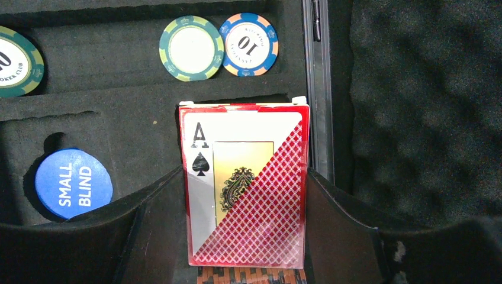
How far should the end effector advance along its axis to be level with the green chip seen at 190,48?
Approximately 6.2 cm.
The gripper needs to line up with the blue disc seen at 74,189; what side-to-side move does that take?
It comes to 11.1 cm left.
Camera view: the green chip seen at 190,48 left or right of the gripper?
My answer: left.
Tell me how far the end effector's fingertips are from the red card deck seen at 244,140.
3.0 cm.
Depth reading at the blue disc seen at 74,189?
That's 16.4 cm.
